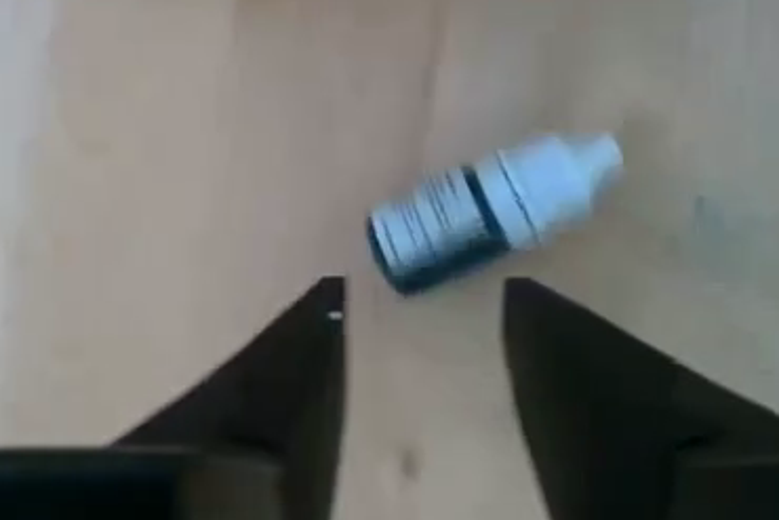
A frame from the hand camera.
1. If the jaws kept going straight ahead, would they pass within 0.011 m of the white cap?
no
